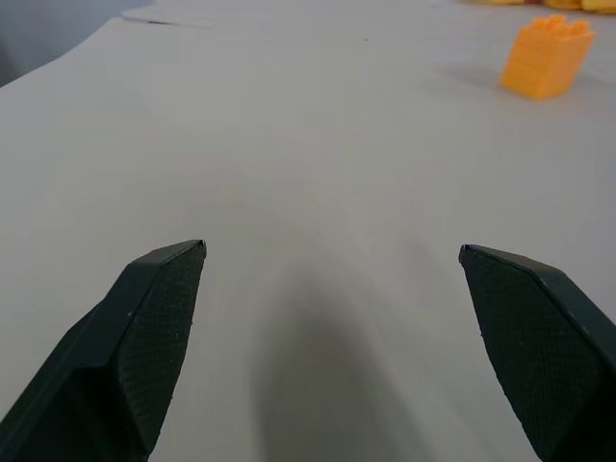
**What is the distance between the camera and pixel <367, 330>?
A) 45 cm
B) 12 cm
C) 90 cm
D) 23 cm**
B

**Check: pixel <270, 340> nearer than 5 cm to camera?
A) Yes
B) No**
B

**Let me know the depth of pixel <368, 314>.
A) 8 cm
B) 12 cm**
B

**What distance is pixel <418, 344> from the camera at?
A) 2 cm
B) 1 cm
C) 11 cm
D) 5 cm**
C

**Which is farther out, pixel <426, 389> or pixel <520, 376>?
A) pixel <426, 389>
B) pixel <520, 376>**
A

